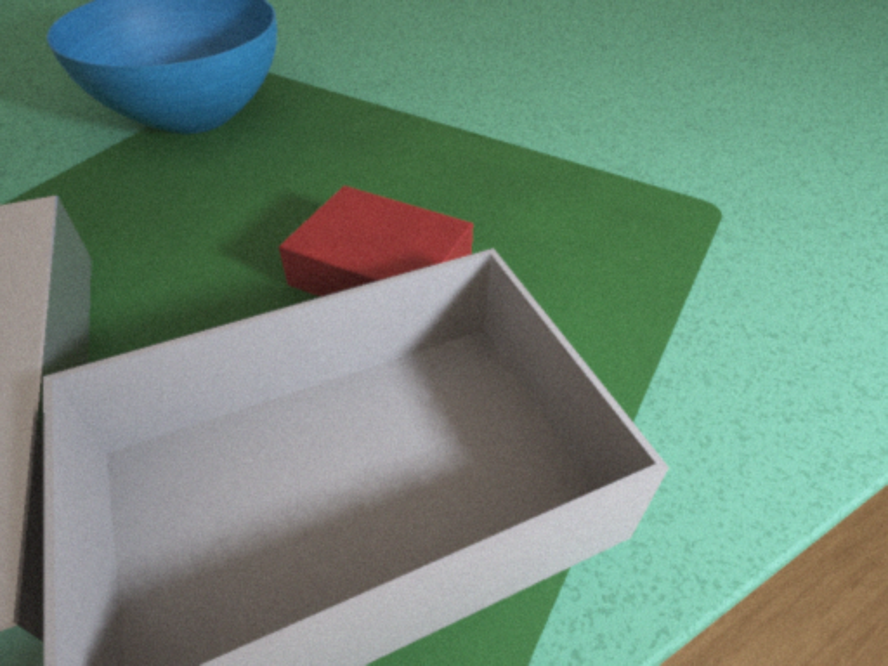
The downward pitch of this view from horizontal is 47°.
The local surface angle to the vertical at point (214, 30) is 29°.
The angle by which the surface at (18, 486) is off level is 2°.
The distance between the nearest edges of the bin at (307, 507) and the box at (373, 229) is 0.009 m.
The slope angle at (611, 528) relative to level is 90°.
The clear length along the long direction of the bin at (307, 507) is 0.172 m.
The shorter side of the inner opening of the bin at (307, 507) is 0.113 m.
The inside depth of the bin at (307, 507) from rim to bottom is 0.048 m.
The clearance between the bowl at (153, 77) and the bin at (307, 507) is 0.209 m.
